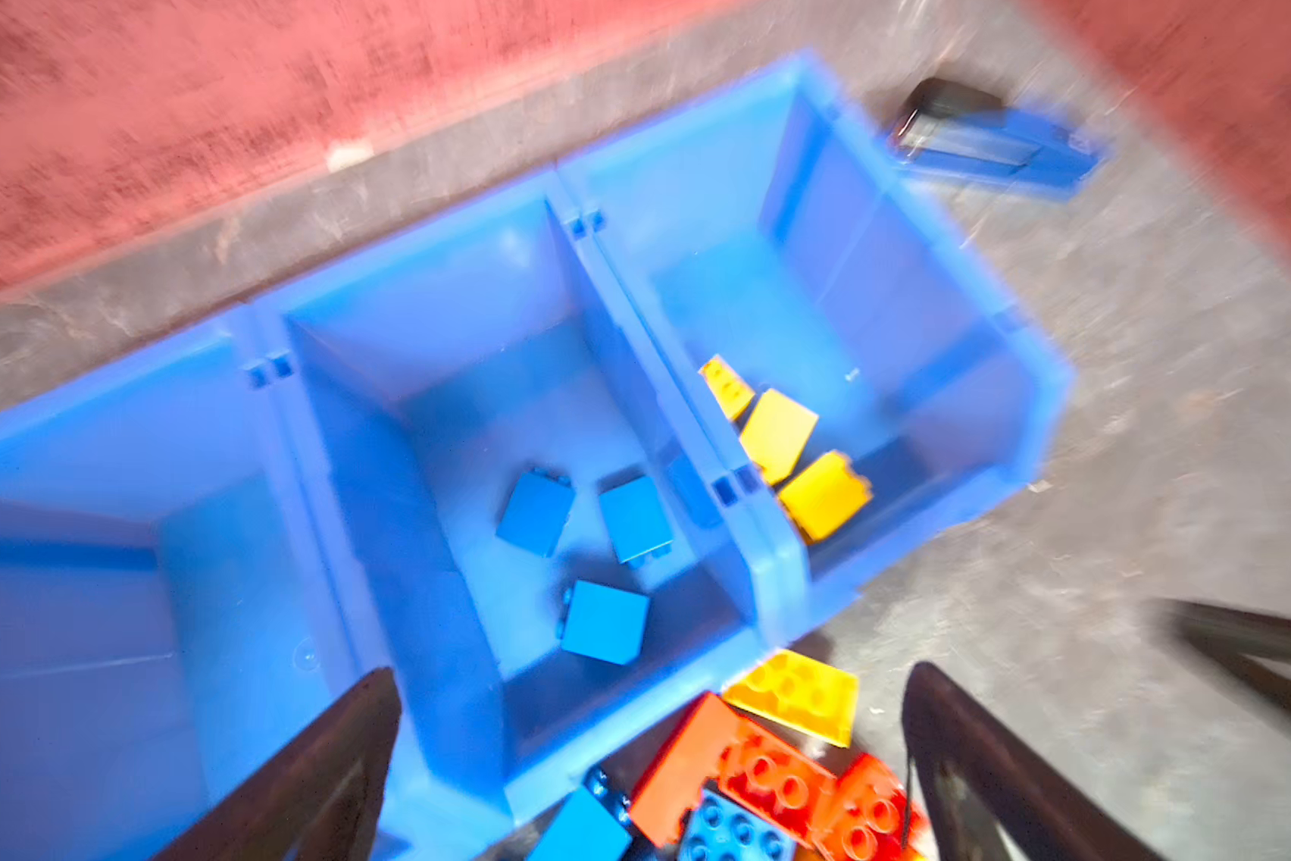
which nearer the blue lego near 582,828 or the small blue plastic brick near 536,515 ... blue lego
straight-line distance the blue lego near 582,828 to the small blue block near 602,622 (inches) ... 3.3
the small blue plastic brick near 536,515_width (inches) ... 1.4
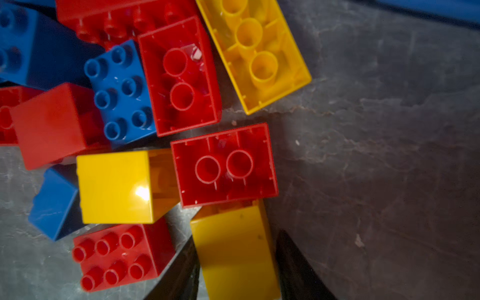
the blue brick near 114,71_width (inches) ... 1.1
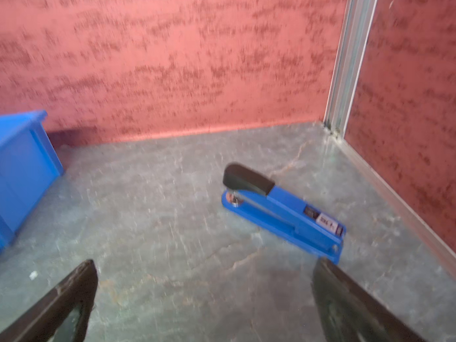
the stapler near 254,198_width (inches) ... 2.0
